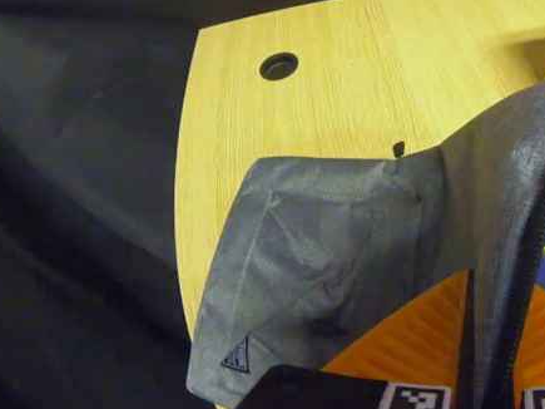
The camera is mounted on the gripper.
| Euclidean the spot at pixel (144, 193)–the spot at pixel (360, 236) (inches) | 20.4 |
| the spot at pixel (145, 48) depth from viewpoint (inches) | 26.7 |
| further back: the spot at pixel (465, 80) or the spot at pixel (144, 193) | spot at pixel (144, 193) |
